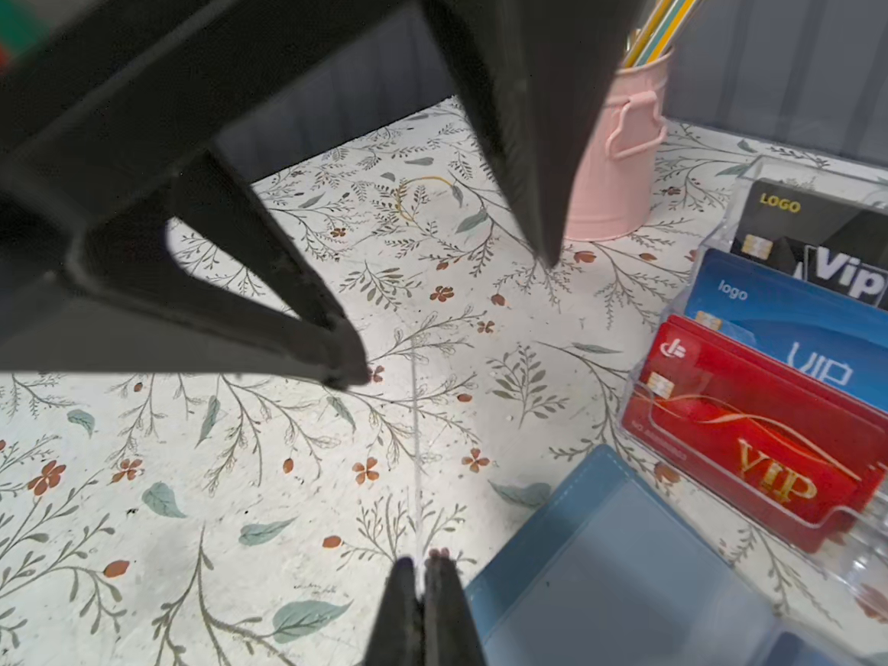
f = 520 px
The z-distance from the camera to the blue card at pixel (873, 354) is 19.3 cm.
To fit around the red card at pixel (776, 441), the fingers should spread 5.9 cm.
